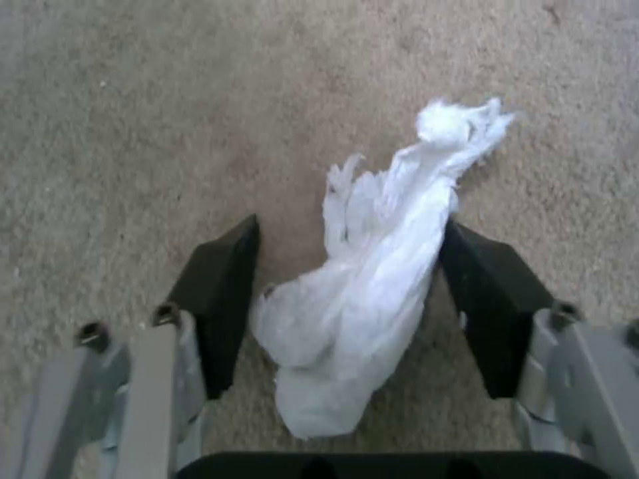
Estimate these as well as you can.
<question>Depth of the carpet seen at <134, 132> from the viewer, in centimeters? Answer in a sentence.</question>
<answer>Measured from the camera, the carpet seen at <134, 132> is 14.1 centimeters away.</answer>
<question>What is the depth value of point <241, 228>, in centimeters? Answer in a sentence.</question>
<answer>Looking through the camera, point <241, 228> is about 11.2 centimeters away.</answer>
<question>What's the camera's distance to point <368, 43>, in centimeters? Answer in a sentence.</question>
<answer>Point <368, 43> lies at roughly 15.7 centimeters from the camera.</answer>
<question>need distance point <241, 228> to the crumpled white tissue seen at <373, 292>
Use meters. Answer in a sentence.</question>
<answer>Point <241, 228> and the crumpled white tissue seen at <373, 292> are 0.047 meters apart.</answer>
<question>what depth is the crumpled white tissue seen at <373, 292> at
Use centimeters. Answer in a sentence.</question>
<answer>From the viewpoint of this photo, the crumpled white tissue seen at <373, 292> is 10.6 centimeters away.</answer>
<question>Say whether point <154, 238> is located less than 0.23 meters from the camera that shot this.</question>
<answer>yes</answer>
